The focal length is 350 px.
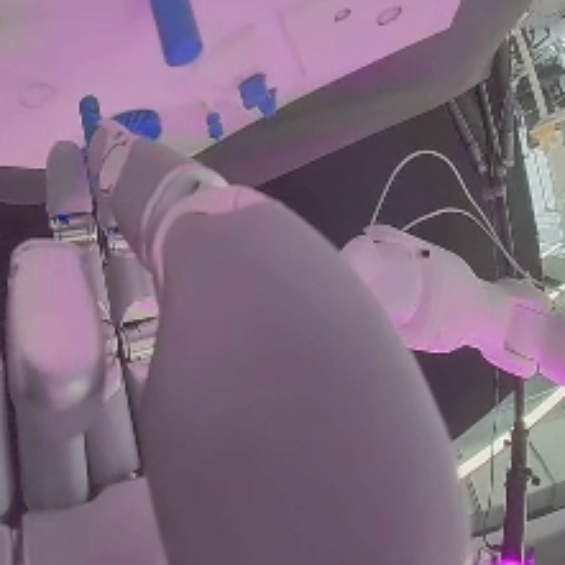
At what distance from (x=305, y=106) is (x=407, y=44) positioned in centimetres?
13.8

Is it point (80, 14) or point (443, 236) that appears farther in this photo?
point (443, 236)

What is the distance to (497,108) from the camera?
2.250 feet

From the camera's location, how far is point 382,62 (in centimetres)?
35.3

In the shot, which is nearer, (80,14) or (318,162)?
(80,14)

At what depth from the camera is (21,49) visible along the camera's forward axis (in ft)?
0.406

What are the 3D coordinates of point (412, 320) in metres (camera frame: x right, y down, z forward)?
(0.147, 0.035, 0.380)

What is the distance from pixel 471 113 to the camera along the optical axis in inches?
28.88

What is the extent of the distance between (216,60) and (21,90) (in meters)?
0.133

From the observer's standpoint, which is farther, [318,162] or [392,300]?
[318,162]

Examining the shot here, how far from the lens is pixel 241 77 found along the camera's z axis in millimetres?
258

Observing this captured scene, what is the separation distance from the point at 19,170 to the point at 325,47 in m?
0.283

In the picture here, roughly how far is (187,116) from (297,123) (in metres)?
0.212

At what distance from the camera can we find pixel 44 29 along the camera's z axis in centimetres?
12.2

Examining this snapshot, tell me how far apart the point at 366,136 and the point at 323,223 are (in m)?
0.185

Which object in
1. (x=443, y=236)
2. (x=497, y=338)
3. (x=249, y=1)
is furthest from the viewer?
(x=443, y=236)

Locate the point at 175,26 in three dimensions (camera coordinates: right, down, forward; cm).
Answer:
(-3.7, -7.7, 11.1)

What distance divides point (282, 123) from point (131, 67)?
0.276 meters

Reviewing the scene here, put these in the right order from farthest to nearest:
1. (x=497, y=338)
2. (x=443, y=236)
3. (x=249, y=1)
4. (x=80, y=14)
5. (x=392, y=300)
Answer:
(x=443, y=236) → (x=497, y=338) → (x=392, y=300) → (x=249, y=1) → (x=80, y=14)

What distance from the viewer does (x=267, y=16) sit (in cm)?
19.6

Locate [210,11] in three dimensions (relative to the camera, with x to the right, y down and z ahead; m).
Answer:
(-0.036, -0.125, 0.171)

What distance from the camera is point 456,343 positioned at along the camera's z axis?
1.372 feet

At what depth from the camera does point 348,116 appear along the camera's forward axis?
521 millimetres
